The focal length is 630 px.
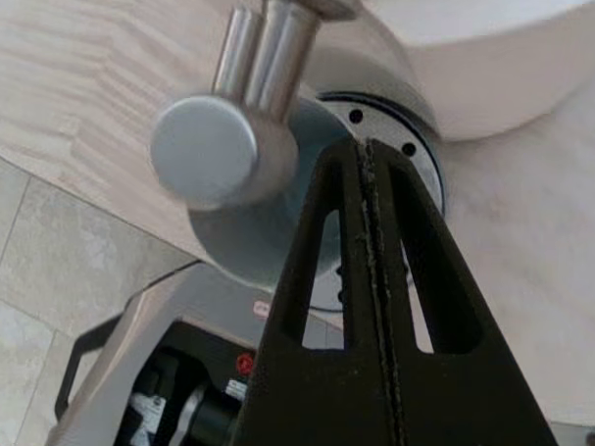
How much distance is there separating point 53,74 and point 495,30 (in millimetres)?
379

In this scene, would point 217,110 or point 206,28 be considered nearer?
point 217,110

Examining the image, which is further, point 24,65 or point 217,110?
point 24,65

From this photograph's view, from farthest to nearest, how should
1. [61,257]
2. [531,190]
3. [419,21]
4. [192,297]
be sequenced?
[61,257]
[192,297]
[531,190]
[419,21]

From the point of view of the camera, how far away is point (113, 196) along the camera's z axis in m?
0.437

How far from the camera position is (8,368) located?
52.28 inches

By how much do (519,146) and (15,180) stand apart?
1190mm

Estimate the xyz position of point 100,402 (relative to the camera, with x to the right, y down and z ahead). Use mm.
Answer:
(-312, 281, 1009)

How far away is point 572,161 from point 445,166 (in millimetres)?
71

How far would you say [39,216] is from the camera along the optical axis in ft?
4.263

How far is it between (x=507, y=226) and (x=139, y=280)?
985 millimetres

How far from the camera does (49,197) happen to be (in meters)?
1.293

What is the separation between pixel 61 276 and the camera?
1290mm

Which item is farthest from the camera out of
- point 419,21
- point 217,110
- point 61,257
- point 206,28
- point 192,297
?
point 61,257

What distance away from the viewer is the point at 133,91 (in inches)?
16.87

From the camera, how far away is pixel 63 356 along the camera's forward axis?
129.4 cm

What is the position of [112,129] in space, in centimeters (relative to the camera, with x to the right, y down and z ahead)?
(-12.9, -6.5, 43.5)

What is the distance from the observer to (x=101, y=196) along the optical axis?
1.444ft

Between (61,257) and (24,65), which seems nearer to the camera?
(24,65)

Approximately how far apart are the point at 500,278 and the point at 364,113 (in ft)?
0.416

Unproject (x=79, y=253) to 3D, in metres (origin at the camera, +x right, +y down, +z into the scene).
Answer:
(-0.441, 0.060, 1.278)

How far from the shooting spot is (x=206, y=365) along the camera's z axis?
0.980 metres

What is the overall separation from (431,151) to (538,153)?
0.075m
